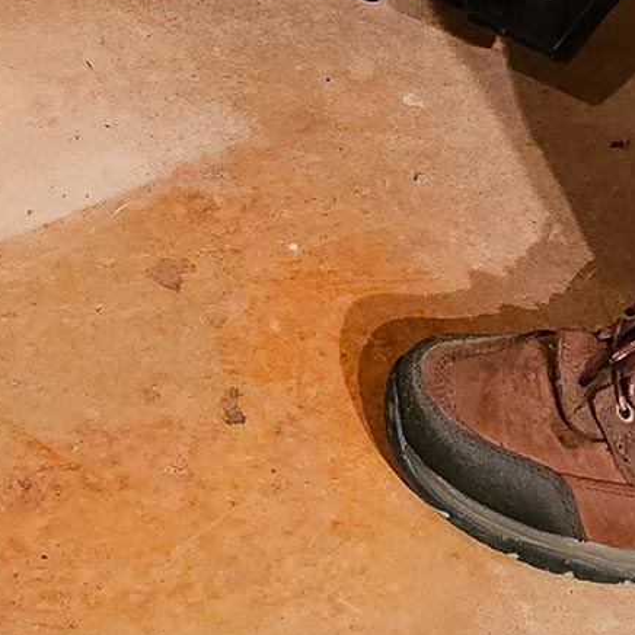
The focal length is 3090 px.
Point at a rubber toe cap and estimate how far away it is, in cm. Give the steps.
Position in the image: (476, 455)
Endpoints: (392, 376), (584, 538)
Apparent size = √((584 − 392)² + (538 − 376)²) = 251 px
Real size ≈ 11.0 cm
Depth = focal length × real size ÷ apparent size = 3090 × 11.0 ÷ 251 = 135.4 cm
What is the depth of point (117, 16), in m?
1.609
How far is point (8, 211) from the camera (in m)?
1.496
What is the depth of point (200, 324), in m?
1.442
